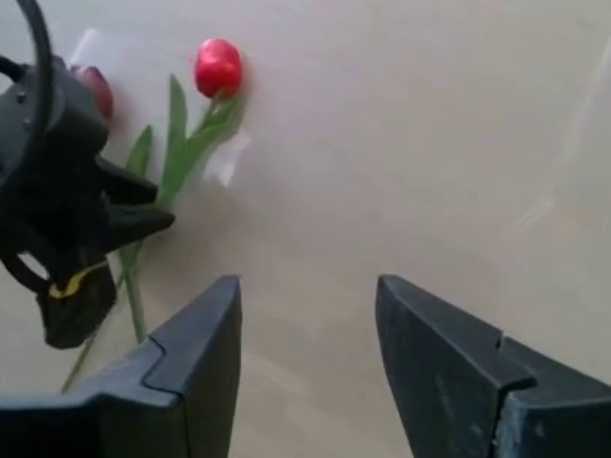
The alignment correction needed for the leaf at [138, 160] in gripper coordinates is 11.4 cm to the left and 3.7 cm down.
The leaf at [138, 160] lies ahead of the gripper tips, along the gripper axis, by 26.5 cm.
